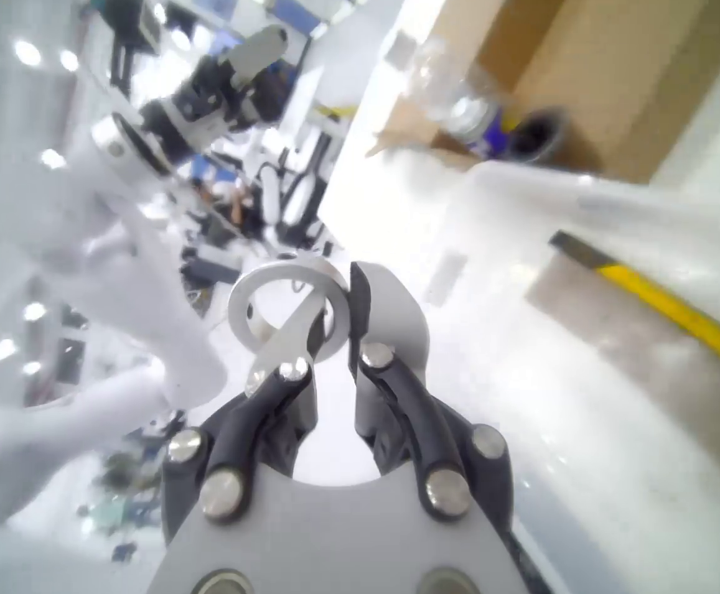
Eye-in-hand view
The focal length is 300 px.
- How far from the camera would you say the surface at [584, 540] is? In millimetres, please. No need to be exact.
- About 214 mm
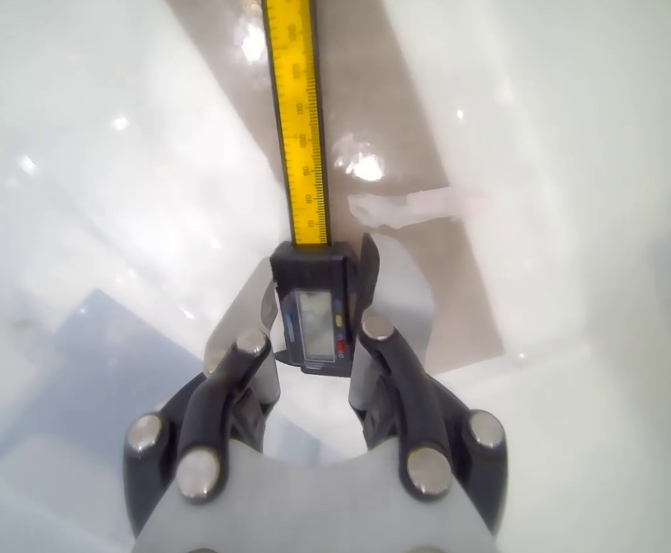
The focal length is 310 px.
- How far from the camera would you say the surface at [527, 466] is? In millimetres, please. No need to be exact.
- About 218 mm
